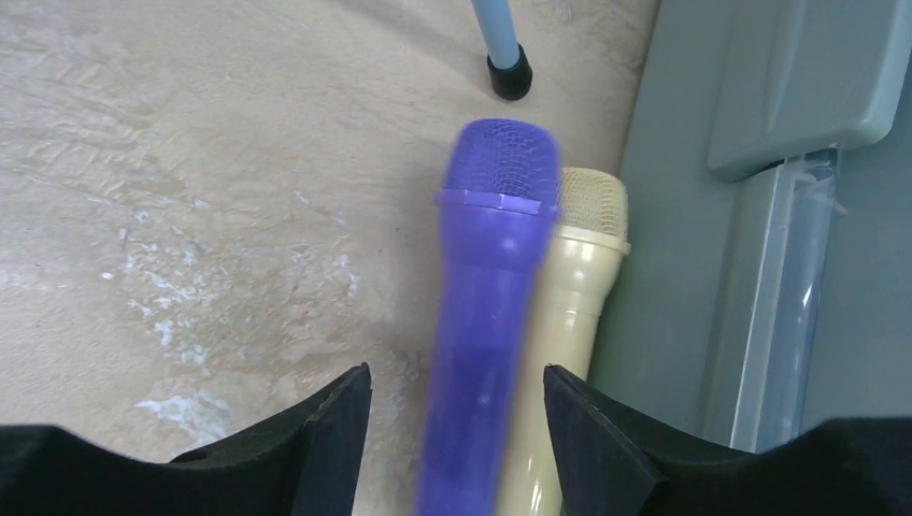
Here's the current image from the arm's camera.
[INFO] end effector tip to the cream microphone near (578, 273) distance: 78 millimetres
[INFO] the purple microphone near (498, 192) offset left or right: right 14 millimetres
